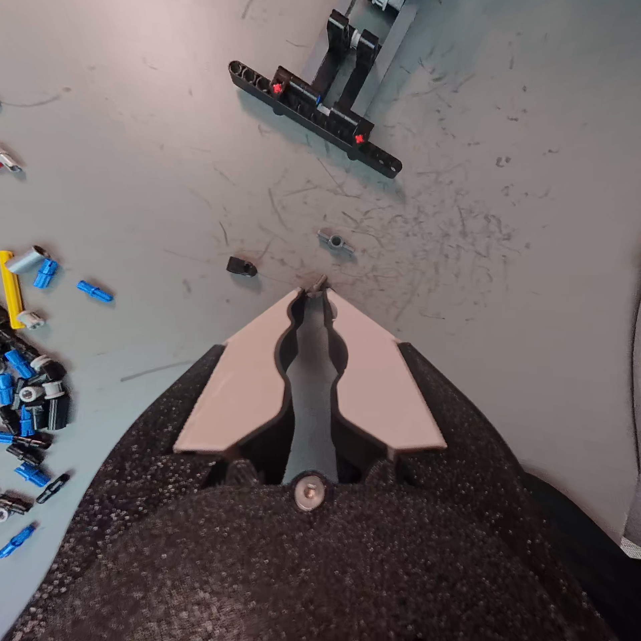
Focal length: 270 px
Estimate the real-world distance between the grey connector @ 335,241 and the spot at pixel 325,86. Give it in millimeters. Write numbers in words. Eighty-two millimetres
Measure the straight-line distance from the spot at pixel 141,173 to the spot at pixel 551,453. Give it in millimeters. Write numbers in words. Three hundred millimetres
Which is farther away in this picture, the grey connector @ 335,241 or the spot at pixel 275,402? The grey connector @ 335,241
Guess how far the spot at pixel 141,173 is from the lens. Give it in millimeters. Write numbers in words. One hundred forty-five millimetres
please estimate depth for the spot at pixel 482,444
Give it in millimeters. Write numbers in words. Sixty-four millimetres
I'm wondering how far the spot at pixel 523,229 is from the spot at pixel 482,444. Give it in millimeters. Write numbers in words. One hundred sixty-three millimetres
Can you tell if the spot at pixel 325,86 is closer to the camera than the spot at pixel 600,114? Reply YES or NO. YES
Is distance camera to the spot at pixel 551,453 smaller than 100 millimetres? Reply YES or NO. NO
